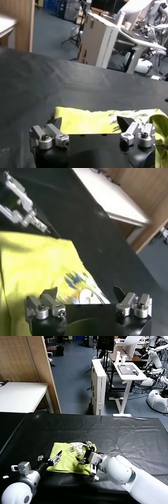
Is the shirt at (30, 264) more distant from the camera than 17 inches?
no

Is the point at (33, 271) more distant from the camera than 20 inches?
no

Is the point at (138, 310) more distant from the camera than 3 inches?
yes

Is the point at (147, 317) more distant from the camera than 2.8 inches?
yes

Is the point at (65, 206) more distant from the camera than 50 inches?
no

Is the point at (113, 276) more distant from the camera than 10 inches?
yes

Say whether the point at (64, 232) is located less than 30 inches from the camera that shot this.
yes

